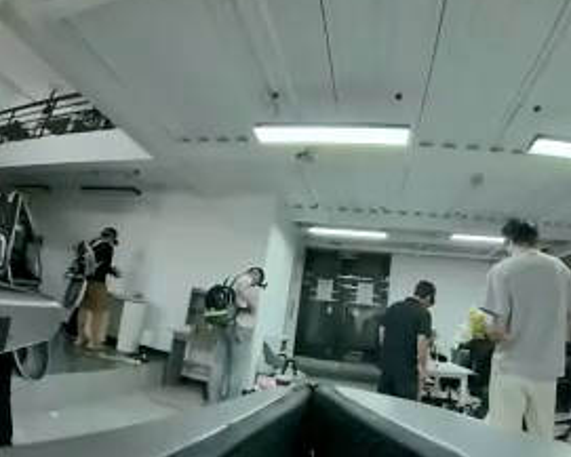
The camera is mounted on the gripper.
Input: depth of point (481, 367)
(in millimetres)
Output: It's about 2923 mm away.
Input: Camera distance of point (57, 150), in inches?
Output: Close to 175.8 in.
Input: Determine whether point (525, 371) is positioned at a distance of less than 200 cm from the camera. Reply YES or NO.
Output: YES
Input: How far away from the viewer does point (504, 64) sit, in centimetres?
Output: Roughly 174.5 cm.
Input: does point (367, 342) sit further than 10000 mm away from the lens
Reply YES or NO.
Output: NO
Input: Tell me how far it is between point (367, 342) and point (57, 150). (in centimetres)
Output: Straight line: 599.1 cm.
